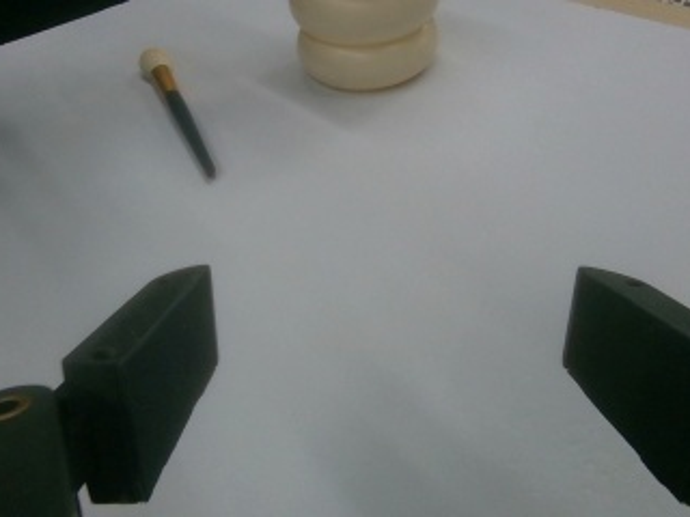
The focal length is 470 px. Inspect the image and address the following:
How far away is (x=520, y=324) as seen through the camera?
0.643ft

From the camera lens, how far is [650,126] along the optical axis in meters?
0.278

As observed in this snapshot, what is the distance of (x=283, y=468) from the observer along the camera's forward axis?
166 millimetres

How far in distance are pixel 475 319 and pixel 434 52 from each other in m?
0.215

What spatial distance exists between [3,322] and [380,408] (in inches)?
7.21

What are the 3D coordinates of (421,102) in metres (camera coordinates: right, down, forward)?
(0.052, -0.106, 0.317)

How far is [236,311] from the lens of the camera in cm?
21.4

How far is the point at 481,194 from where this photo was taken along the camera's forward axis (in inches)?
9.86

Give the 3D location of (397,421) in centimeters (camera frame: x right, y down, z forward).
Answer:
(2.0, 6.0, 17.4)

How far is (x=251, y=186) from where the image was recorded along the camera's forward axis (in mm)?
272

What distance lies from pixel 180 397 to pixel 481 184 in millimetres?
214

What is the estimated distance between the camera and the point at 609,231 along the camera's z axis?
0.226 metres

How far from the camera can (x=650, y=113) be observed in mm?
287

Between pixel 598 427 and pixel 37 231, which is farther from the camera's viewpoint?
pixel 37 231

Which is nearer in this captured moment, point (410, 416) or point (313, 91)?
point (410, 416)

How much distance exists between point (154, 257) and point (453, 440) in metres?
0.169

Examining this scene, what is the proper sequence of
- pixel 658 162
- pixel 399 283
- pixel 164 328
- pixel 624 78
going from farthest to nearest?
1. pixel 624 78
2. pixel 658 162
3. pixel 399 283
4. pixel 164 328

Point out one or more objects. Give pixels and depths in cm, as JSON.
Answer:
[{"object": "holder", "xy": [365, 42], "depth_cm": 30.0}]
